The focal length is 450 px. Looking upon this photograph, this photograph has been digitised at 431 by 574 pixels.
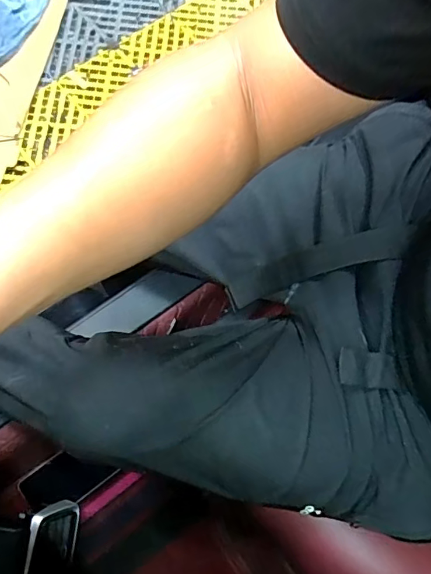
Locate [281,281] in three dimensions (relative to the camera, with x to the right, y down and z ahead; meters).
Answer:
(0.066, -0.004, 0.485)

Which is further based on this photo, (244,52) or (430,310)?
(430,310)

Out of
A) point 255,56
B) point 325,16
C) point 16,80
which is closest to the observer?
point 325,16

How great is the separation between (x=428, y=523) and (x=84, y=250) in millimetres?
392

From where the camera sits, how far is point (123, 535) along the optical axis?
656 millimetres

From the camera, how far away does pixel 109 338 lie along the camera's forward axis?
0.439m

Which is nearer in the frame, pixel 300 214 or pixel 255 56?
pixel 255 56

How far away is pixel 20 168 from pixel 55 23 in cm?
49.4

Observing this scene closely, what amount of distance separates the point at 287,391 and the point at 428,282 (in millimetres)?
141

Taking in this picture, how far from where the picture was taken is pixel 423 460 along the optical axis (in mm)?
421

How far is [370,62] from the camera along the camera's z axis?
26.4 cm

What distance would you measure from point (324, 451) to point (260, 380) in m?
0.083

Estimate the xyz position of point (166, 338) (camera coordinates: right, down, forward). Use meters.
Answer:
(-0.049, 0.052, 0.437)

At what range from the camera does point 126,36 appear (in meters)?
1.376

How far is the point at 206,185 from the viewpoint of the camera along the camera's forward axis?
0.960 feet

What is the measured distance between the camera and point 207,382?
0.389 m

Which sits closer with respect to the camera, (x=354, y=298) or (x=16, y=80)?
(x=354, y=298)

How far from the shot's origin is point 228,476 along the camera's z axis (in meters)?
0.385

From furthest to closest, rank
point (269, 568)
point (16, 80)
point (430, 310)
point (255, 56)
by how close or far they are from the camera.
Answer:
point (16, 80) > point (269, 568) > point (430, 310) > point (255, 56)

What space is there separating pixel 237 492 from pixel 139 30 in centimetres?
138.3

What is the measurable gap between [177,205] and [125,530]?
58.2cm

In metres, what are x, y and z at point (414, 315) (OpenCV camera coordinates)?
(0.162, 0.026, 0.399)

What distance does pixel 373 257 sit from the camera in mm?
459
